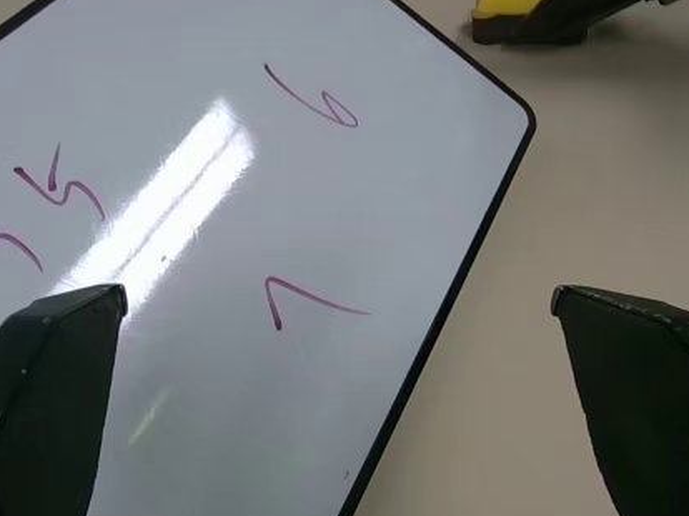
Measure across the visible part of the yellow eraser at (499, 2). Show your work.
True size ≈ 3.6 cm
Edges: (477, 4), (540, 0)
Size in the image = √((540 − 477)² + (4 − 0)²) = 63 px
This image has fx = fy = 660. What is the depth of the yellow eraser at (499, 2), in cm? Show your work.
Depth = focal length × true size ÷ size in the image = 660 × 3.6 ÷ 63 = 37.7 cm
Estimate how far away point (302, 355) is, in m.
0.222
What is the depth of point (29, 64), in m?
0.225
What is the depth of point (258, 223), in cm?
23.7
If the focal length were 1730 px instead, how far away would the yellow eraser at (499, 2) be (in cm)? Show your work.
Depth = focal length × true size ÷ size in the image = 1730 × 3.6 ÷ 63 = 98.9 cm
